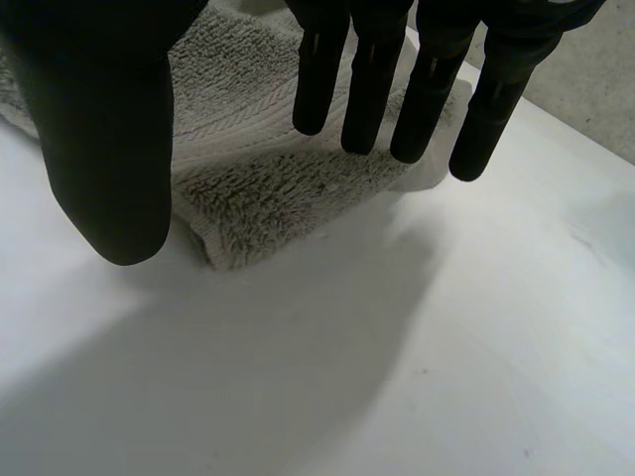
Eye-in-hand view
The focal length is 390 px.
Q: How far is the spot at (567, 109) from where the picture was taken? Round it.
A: Roughly 56cm.
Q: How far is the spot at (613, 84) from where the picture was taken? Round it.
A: Roughly 52cm.
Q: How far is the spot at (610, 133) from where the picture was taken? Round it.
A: Roughly 55cm.
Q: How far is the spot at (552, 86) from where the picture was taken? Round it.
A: Roughly 56cm.
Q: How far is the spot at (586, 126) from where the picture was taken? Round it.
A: Roughly 56cm.
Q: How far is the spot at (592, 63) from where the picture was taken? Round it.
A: Roughly 52cm.
